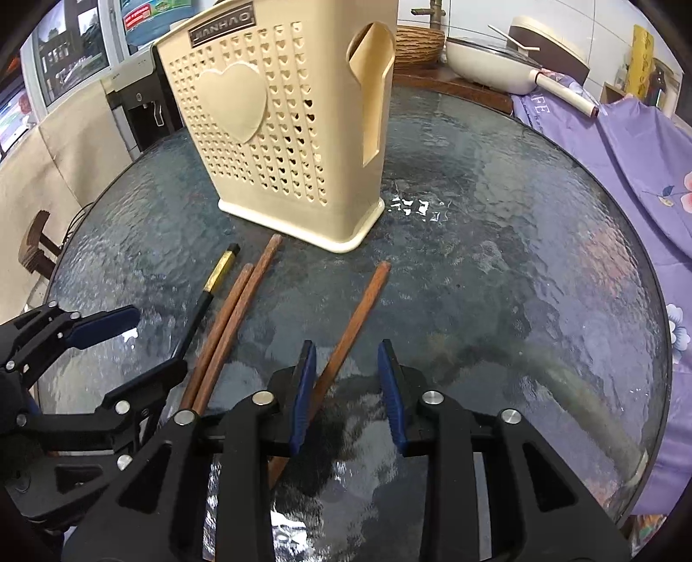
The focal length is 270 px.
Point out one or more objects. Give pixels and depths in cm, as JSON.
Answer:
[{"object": "single brown chopstick", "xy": [350, 329], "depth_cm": 13.9}]

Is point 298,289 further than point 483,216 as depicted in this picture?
No

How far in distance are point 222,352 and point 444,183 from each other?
216 millimetres

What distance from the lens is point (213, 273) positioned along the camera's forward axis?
16.0 cm

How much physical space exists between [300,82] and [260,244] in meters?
0.117

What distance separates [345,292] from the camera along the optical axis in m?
0.153

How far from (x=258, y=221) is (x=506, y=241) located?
0.186 metres

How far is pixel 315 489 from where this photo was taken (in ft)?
0.301

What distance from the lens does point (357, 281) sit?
0.157 m

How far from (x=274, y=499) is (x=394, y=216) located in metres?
0.191

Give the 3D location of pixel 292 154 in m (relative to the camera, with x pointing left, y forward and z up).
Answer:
(0.028, 0.125, 0.064)

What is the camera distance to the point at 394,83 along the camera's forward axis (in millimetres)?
539

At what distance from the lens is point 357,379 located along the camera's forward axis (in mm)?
124

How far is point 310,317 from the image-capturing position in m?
0.145

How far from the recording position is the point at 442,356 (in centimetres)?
12.8

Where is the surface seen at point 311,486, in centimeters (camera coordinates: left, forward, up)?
(1.5, 9.3, -9.3)

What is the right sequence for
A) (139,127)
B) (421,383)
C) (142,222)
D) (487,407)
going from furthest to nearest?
(139,127) > (142,222) > (487,407) > (421,383)

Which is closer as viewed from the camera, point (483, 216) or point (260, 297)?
point (260, 297)
